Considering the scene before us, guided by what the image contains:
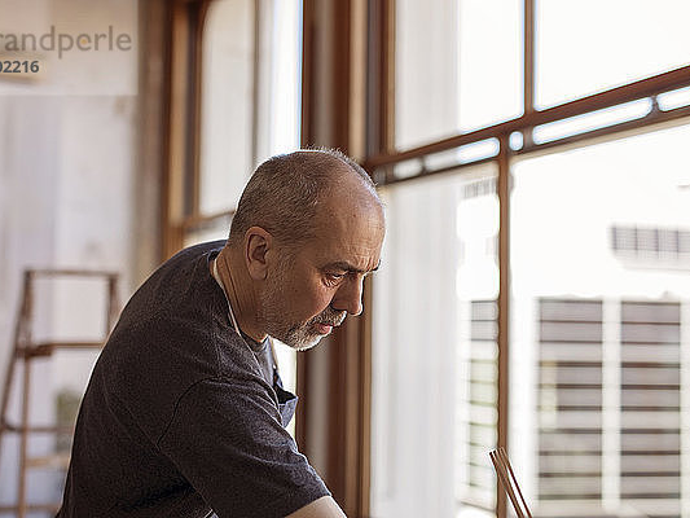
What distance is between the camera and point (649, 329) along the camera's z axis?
75.5ft

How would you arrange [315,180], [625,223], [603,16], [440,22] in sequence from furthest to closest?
1. [625,223]
2. [440,22]
3. [603,16]
4. [315,180]

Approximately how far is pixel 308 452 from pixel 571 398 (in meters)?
23.0

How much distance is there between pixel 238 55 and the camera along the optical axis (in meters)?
4.85

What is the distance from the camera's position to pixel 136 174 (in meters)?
5.33

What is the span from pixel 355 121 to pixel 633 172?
1570cm

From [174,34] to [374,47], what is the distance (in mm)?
2093

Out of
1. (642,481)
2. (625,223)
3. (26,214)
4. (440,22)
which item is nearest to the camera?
(440,22)

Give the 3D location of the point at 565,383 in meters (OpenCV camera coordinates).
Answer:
(5.37, 3.05, 24.61)

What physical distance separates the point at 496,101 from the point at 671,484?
1014 inches

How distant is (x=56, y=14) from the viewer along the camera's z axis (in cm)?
502

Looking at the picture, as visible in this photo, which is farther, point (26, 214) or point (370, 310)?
point (26, 214)

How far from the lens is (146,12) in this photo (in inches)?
211

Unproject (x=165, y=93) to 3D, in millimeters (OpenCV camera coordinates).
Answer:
(-969, -889, 5401)

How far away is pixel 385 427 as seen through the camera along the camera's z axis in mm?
3524

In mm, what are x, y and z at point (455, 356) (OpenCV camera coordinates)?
(366, 325, 3347)

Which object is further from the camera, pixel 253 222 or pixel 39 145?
pixel 39 145

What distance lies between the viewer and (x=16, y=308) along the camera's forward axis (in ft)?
16.3

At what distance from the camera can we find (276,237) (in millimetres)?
1692

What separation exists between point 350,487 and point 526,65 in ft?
5.33

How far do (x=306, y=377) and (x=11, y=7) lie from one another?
2578mm

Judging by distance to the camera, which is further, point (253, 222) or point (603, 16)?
point (603, 16)

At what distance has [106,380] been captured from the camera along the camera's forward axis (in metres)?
1.68
